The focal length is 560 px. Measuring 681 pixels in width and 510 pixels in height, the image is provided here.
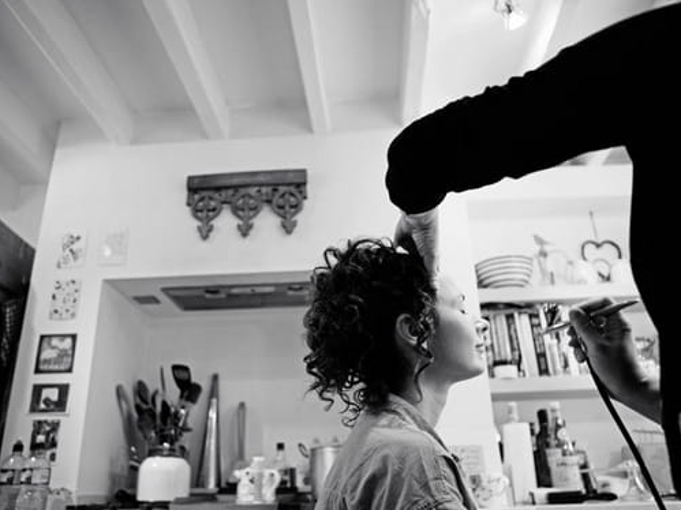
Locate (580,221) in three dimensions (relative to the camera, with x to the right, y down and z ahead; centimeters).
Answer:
(132, -18, 313)

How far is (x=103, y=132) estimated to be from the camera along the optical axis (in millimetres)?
2924

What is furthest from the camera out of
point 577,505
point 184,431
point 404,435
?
point 184,431

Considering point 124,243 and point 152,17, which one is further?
point 124,243

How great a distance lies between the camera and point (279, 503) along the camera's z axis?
2026 mm

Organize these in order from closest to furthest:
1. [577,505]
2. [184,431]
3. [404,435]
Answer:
1. [404,435]
2. [577,505]
3. [184,431]

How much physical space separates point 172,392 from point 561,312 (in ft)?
7.24

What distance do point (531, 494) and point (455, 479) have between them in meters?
1.62

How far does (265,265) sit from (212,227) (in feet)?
1.11

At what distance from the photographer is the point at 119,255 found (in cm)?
267

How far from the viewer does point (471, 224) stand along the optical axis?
3135 mm

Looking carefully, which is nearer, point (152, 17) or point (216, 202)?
point (152, 17)

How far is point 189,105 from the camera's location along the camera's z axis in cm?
296

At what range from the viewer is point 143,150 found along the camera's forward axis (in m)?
2.91

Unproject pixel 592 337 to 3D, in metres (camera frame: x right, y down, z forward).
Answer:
(0.48, 0.16, 1.08)

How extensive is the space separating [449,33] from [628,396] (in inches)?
76.9

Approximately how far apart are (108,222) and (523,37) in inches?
85.0

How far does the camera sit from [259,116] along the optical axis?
117 inches

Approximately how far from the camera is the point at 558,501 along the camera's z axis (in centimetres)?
213

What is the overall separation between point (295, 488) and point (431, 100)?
6.53 feet

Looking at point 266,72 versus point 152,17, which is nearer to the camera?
point 152,17

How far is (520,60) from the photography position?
2.71 metres

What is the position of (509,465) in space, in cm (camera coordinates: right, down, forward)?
(72, 90, 240)
